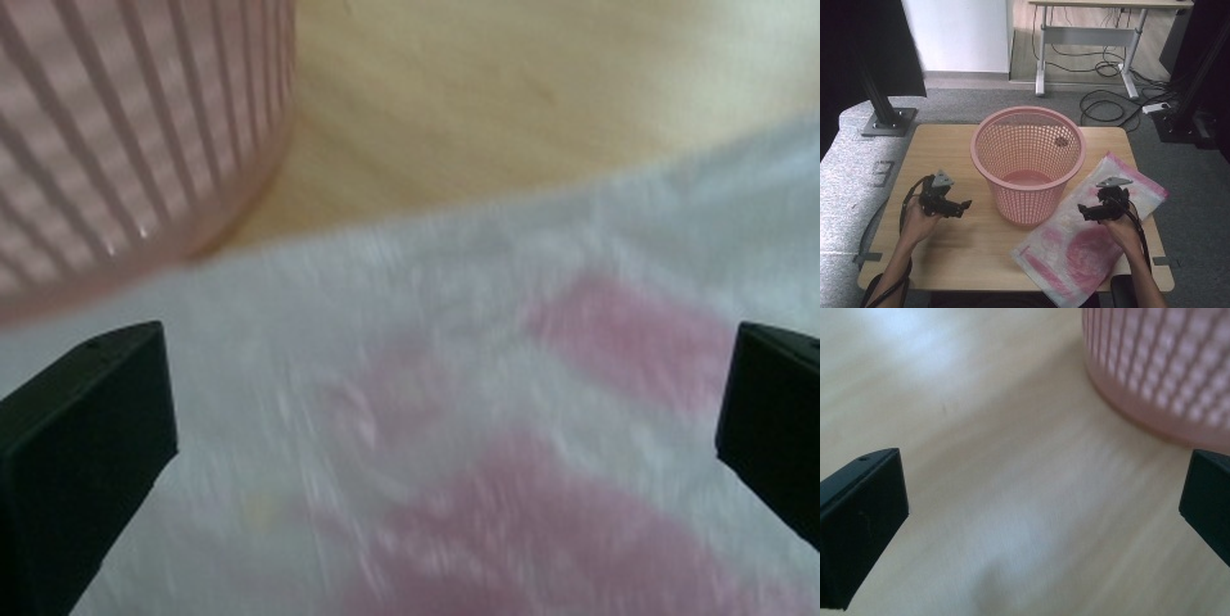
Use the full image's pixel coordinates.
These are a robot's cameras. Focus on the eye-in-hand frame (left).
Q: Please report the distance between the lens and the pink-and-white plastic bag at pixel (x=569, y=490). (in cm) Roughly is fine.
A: 16 centimeters
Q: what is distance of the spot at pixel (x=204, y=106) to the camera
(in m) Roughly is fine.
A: 0.15 meters
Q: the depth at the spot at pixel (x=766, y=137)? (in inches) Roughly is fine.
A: 9 inches
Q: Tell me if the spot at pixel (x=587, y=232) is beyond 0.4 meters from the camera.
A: no
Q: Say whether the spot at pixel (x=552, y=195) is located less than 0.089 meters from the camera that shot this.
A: no
